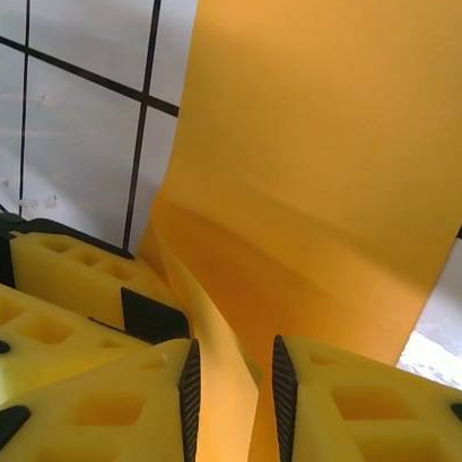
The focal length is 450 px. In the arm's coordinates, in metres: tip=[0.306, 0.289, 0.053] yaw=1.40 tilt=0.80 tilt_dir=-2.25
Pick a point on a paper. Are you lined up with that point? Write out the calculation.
Paper: pixel (364, 88)
Spot straight below the gripper: (337, 306)
Error right in the picture ~ 0.008 m
Error up in the picture ~ 0.058 m
Picture right, in the arm's axes = (cos(yaw), sin(yaw)) = (cos(1.40), sin(1.40)) = (0.170, 0.985)
Picture up, in the arm's axes = (-sin(yaw), cos(yaw)) = (-0.985, 0.170)
Move = error right * picture right + error up * picture up = 0.008 * (0.170, 0.985) + 0.058 * (-0.985, 0.170) = (-0.056, 0.018) m
Target = tip + move = (0.306, 0.289) + (-0.056, 0.018) = (0.250, 0.307) m
Distance to move = sqrt((-0.056)**2 + 0.018**2) = 0.059 m
Lined up (within 0.02 m)? 0.059 >= 0.02, so no
